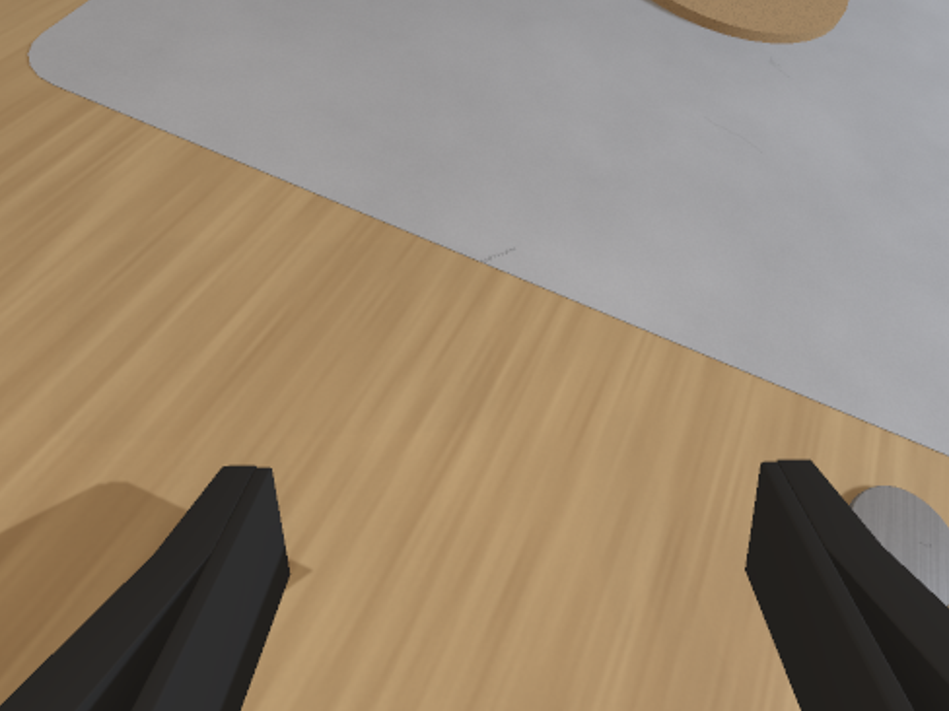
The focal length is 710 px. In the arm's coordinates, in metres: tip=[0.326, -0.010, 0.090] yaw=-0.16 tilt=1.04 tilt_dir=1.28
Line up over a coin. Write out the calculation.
Coin: at (913, 537)
Going straight down, the gripper lands at: (471, 582)
Gap right in the image ≈ 0.090 m
Gap up in the image ≈ 0.013 m
Image right, in the arm's axes = (cos(yaw), sin(yaw)) = (cos(-0.16), sin(-0.16)) = (0.987, -0.159)
Image up, in the arm's axes = (-sin(yaw), cos(yaw)) = (0.159, 0.987)
Move = gap right × image right + gap up × image up = 0.090 × (0.987, -0.159) + 0.013 × (0.159, 0.987) = (0.091, -0.001) m
New position = tip + move = (0.326, -0.010) + (0.091, -0.001) = (0.417, -0.011) m
Length of the move = √(0.091² + (-0.001)²) = 0.091 m
Already lined up (within 0.02 m)? 0.091 ≥ 0.02, so no
